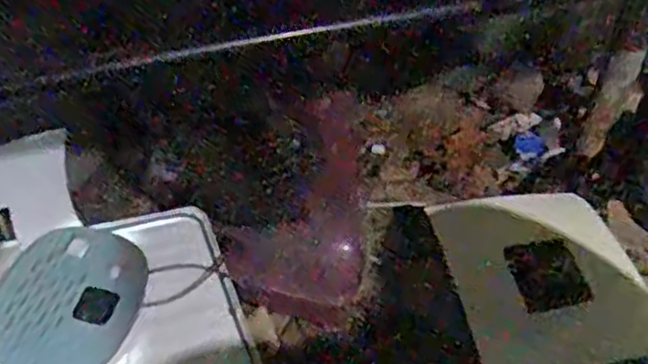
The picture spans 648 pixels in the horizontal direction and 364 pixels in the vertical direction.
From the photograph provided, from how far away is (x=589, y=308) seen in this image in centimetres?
91.3

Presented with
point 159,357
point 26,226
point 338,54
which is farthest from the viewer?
point 338,54

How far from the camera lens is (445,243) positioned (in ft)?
3.127

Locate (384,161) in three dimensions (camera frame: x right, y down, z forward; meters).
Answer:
(0.091, -0.031, 1.106)

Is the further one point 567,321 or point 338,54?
point 338,54

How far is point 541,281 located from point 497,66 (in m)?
0.345

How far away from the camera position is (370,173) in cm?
110.6

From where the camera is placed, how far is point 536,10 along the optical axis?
1078 millimetres

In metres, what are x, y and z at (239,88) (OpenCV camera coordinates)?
(-0.111, -0.123, 0.956)

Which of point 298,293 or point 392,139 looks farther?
point 392,139

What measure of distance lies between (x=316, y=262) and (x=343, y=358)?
0.402 feet

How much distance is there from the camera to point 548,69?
3.621 ft

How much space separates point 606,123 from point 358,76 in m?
0.368

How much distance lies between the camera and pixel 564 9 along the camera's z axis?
1077 mm

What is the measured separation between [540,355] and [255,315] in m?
0.358

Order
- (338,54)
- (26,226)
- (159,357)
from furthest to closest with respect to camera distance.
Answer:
(338,54)
(26,226)
(159,357)

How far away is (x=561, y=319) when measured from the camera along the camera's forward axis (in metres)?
0.918

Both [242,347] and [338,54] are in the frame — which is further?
[338,54]

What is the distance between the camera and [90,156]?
90.1cm

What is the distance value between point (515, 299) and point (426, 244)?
13.1 centimetres

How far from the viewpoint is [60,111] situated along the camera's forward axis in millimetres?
826

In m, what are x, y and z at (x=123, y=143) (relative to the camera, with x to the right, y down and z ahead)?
(-0.255, -0.049, 0.925)

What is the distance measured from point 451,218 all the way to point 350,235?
0.141 m
